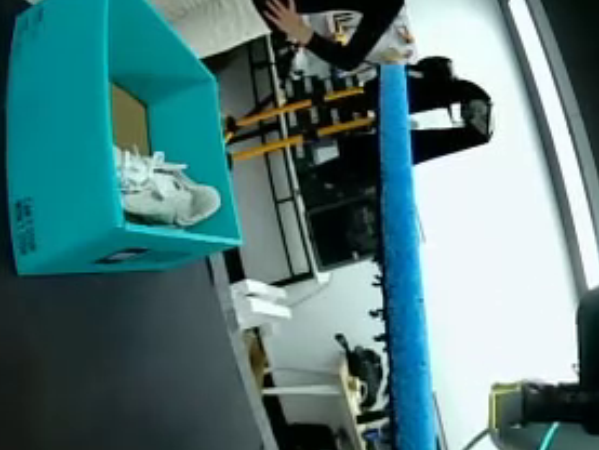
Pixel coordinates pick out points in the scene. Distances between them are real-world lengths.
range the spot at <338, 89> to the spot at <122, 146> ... 7.6 feet
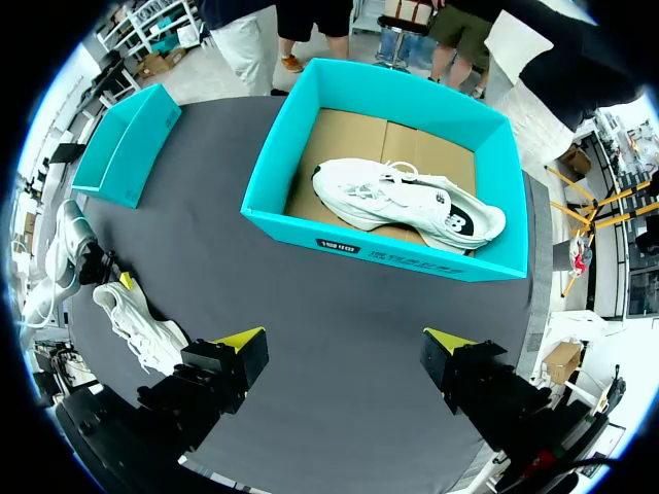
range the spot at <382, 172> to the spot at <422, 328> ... 0.9 feet
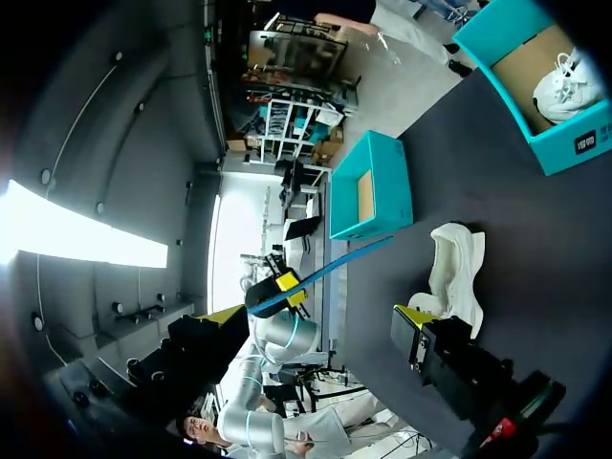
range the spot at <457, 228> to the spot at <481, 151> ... 0.6 feet
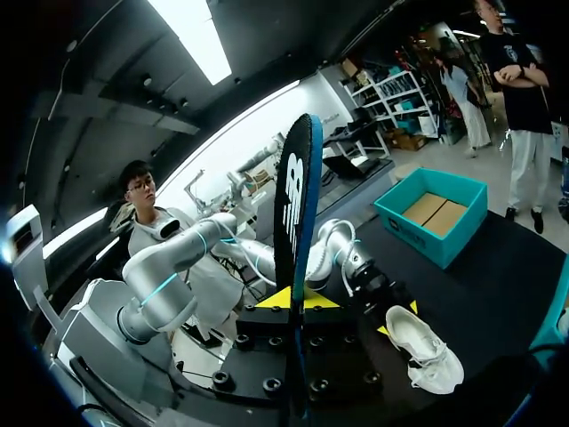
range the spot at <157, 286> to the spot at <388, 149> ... 14.4 feet
